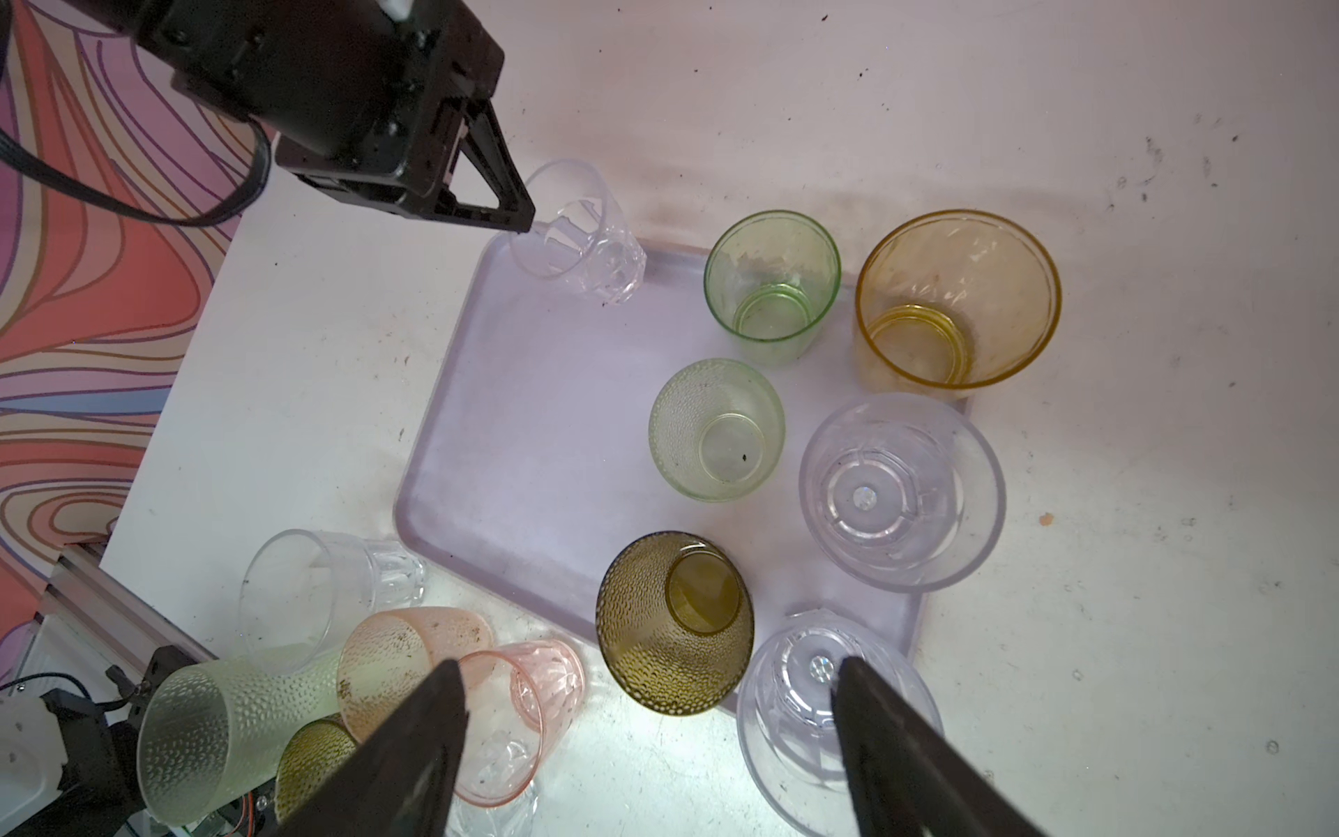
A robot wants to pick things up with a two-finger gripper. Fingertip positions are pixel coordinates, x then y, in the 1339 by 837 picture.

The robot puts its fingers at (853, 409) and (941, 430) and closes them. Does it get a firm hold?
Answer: No

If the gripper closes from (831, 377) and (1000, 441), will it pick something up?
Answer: Yes

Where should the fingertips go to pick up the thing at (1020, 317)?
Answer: [[836, 384], [993, 430]]

